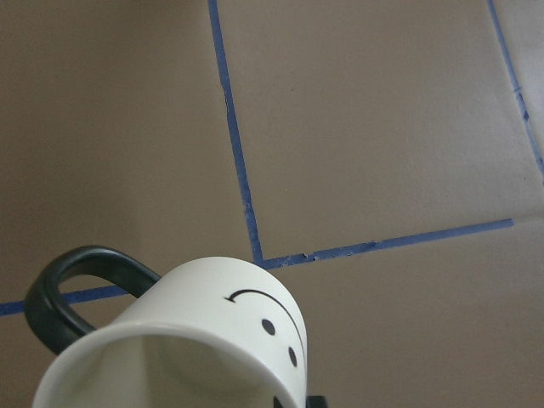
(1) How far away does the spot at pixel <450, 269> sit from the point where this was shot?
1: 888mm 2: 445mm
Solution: 2
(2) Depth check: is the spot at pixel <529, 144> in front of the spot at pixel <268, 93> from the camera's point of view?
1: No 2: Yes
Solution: 1
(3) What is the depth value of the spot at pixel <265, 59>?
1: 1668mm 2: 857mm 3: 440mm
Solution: 3
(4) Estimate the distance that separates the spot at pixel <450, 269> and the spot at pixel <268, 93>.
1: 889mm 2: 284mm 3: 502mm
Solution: 2
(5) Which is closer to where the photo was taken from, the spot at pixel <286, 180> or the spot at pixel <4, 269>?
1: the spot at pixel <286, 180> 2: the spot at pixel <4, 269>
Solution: 2
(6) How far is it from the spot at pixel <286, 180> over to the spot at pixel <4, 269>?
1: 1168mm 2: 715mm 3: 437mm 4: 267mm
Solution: 4
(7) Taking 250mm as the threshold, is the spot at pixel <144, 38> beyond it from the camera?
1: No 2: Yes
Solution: 2
